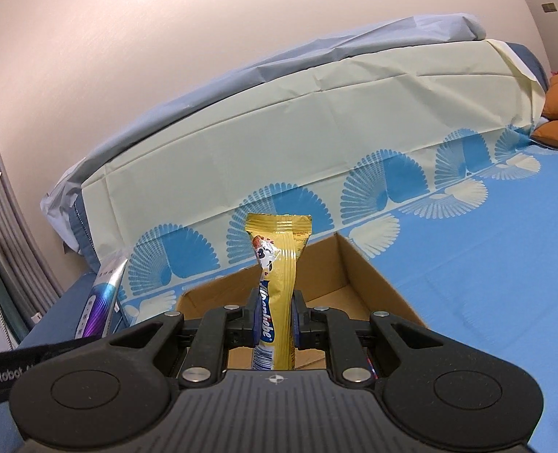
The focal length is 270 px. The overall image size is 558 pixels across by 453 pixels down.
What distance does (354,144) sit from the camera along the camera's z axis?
2.182 feet

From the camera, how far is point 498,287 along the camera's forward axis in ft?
1.03

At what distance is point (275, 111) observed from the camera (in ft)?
2.14

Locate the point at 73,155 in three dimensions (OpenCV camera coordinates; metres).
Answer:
(-0.740, -0.262, 0.750)

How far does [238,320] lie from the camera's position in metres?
0.10

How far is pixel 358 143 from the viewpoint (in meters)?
0.67

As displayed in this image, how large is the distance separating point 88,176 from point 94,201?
0.09 metres

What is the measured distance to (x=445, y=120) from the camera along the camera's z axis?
2.157 feet

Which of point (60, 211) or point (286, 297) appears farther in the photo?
point (60, 211)

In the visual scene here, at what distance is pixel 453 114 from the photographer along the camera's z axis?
0.65m

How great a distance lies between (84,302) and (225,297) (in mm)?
423

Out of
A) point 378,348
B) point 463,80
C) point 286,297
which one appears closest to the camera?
point 378,348

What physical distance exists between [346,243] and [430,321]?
0.574 ft

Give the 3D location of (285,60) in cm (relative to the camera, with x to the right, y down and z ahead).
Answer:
(1.8, -46.0, 65.1)

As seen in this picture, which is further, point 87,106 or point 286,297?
point 87,106

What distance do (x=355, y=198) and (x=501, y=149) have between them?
23.64 inches

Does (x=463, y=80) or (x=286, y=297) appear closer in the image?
(x=286, y=297)

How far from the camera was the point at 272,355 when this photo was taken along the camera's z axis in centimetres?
11.3

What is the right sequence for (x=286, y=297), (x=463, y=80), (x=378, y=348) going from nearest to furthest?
(x=378, y=348) → (x=286, y=297) → (x=463, y=80)

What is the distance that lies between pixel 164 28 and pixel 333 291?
0.93m

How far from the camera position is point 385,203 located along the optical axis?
0.69 m

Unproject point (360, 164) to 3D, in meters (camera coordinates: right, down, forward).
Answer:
(0.212, -0.163, 0.672)

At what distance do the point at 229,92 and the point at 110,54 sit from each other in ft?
1.67
